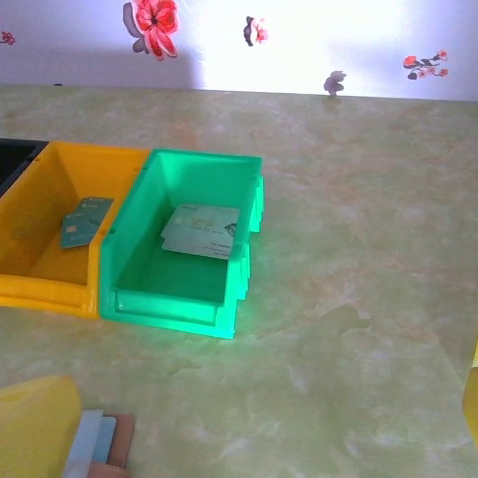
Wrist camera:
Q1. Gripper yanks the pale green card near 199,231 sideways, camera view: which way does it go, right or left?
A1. right

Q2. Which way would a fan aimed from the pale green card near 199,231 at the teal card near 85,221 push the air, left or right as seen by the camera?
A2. left

